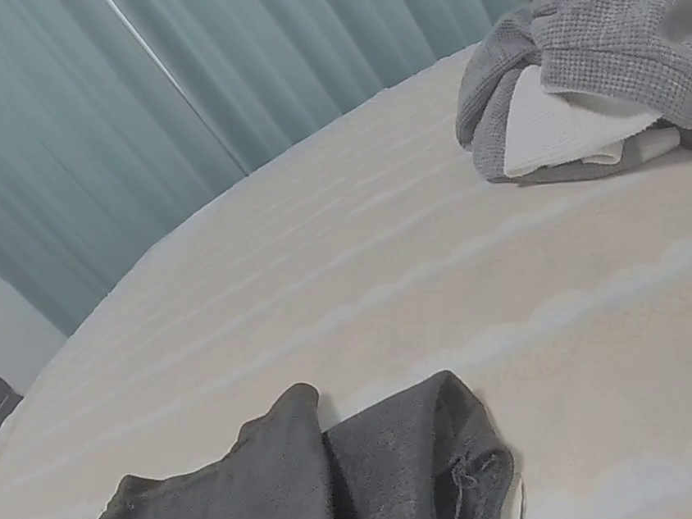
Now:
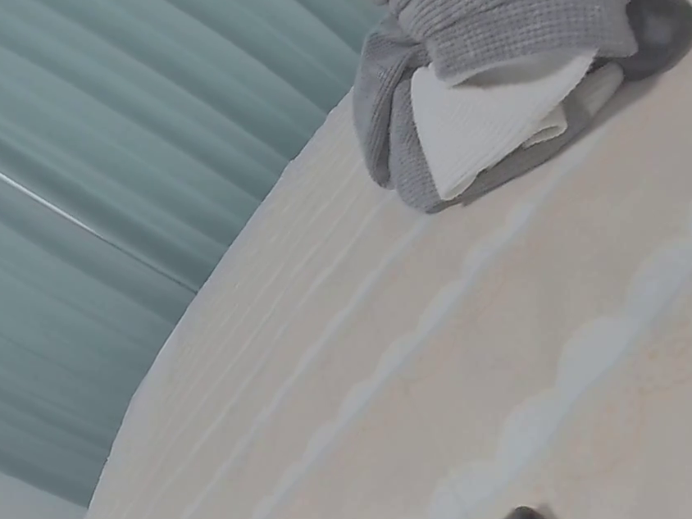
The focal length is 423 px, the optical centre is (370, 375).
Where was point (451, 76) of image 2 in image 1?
[550, 85]
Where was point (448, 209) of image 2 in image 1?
[506, 184]
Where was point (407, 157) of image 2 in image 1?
[491, 131]
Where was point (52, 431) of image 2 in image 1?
[61, 254]
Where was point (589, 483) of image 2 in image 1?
[520, 384]
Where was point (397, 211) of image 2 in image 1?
[465, 170]
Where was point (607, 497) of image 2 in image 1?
[528, 394]
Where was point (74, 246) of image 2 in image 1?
[150, 87]
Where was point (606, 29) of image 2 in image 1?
[675, 102]
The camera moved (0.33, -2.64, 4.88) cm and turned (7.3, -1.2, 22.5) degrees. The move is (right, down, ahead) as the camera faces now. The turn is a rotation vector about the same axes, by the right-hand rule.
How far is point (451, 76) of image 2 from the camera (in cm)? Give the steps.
Match in image 1: (550, 85)
Lens distortion: too large to triangulate
Depth ≈ 15.8 cm
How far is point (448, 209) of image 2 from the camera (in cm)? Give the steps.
Match in image 1: (506, 184)
Lens distortion: too large to triangulate
Depth ≈ 21.4 cm
